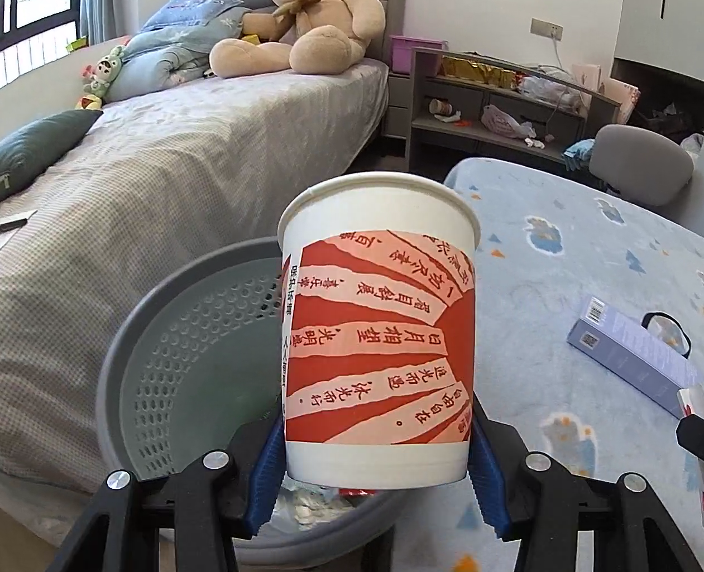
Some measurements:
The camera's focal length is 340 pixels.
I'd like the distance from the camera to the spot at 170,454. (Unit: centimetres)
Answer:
Around 24.3 centimetres.
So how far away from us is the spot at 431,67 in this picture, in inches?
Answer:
Around 50.5 inches.
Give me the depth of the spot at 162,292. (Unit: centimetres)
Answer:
Around 26.8 centimetres.
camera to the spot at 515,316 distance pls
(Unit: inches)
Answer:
Around 11.0 inches.
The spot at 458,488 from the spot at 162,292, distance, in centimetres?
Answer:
Around 27.5 centimetres.
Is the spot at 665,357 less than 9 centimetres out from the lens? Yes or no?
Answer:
No.
